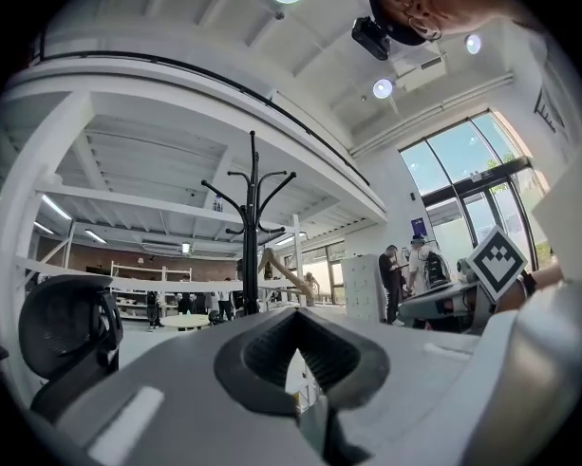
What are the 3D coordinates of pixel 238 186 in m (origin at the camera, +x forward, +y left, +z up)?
(2.098, 0.809, 0.722)

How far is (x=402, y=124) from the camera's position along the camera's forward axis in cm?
272.7

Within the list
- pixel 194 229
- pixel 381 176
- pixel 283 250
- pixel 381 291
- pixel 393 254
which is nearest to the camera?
pixel 194 229

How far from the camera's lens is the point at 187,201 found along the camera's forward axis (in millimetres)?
2204

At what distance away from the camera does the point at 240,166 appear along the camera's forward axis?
5.685 ft

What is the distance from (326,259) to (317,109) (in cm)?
461.1

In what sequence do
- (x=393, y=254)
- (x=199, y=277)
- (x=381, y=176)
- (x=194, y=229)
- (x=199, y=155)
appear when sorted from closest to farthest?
1. (x=194, y=229)
2. (x=199, y=155)
3. (x=393, y=254)
4. (x=381, y=176)
5. (x=199, y=277)

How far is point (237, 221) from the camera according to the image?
2.919 feet

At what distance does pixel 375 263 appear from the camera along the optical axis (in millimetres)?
3218

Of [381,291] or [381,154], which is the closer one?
[381,291]

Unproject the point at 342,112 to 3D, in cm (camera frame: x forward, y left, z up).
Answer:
(337.1, -149.4, 358.7)

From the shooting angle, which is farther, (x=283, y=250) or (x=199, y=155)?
(x=283, y=250)

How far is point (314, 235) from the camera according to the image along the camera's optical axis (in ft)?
16.039

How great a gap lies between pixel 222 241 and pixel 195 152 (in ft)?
3.736

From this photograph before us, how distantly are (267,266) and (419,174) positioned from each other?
178.39 inches

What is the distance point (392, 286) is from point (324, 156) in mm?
2430

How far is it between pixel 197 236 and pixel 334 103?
15.291 ft

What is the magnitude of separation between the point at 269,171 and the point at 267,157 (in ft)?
1.879

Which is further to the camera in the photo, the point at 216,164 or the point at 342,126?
the point at 342,126

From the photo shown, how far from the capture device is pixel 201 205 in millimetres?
2381

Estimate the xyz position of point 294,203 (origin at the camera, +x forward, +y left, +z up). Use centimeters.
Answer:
(277.6, -7.4, 58.0)

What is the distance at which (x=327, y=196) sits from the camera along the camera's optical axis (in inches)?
103.38

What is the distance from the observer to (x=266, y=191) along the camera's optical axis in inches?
90.95
